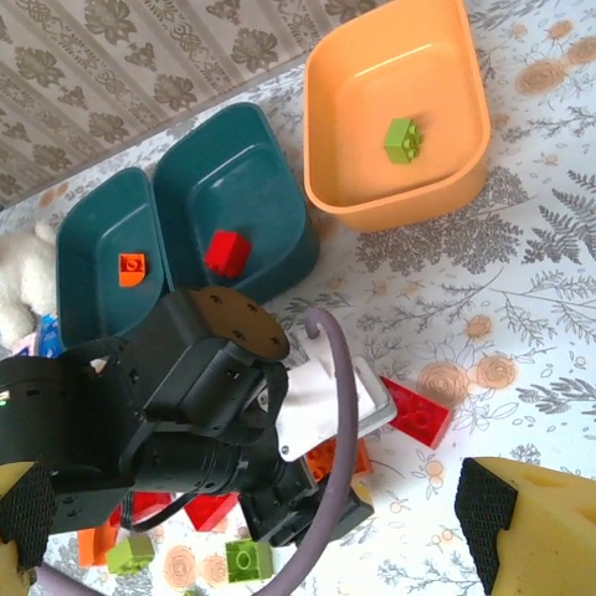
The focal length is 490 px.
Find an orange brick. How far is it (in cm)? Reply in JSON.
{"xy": [132, 268], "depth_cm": 61.9}
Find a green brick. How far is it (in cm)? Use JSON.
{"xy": [404, 139], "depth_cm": 46.1}
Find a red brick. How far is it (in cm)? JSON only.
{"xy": [227, 252], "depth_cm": 52.3}
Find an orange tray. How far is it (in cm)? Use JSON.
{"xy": [395, 215], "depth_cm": 43.0}
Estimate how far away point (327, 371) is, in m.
0.292
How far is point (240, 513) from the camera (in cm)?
44.0
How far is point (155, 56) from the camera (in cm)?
67.6
